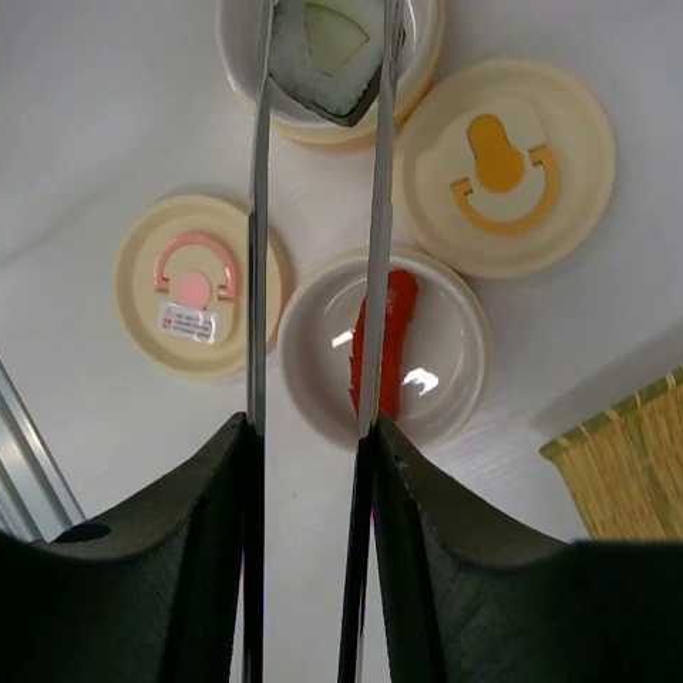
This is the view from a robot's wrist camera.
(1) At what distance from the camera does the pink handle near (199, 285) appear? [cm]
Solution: Roughly 34.2 cm.
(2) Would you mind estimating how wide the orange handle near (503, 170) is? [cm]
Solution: The orange handle near (503, 170): about 2.0 cm.
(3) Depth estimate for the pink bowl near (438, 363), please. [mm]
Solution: Looks like 328 mm.
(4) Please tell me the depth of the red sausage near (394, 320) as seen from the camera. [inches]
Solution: Estimated at 11.6 in.
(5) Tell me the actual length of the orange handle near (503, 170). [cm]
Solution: Roughly 4.2 cm at its longest.
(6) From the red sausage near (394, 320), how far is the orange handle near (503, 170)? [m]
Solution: roughly 0.100 m
